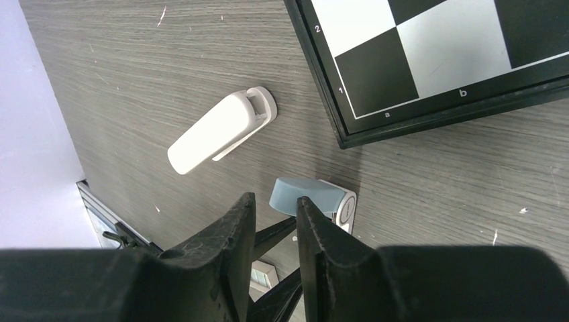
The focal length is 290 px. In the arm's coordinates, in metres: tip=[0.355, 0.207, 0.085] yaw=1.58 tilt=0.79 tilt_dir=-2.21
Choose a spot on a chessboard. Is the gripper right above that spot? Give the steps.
Chessboard: pixel (415, 58)
Going straight down, the gripper lands at: (288, 191)
Error right in the picture ≈ 0.043 m
Error up in the picture ≈ 0.069 m
Picture right, in the arm's axes = (cos(yaw), sin(yaw)) = (cos(1.58), sin(1.58)) = (-0.009, 1.000)
Picture up, in the arm's axes = (-sin(yaw), cos(yaw)) = (-1.000, -0.009)
Move = error right × picture right + error up × picture up = 0.043 × (-0.009, 1.000) + 0.069 × (-1.000, -0.009) = (-0.069, 0.042) m
New position = tip + move = (0.355, 0.207) + (-0.069, 0.042) = (0.286, 0.249) m
Length of the move = √((-0.069)² + 0.042²) = 0.081 m
Lined up (within 0.02 m)? 0.081 ≥ 0.02, so no
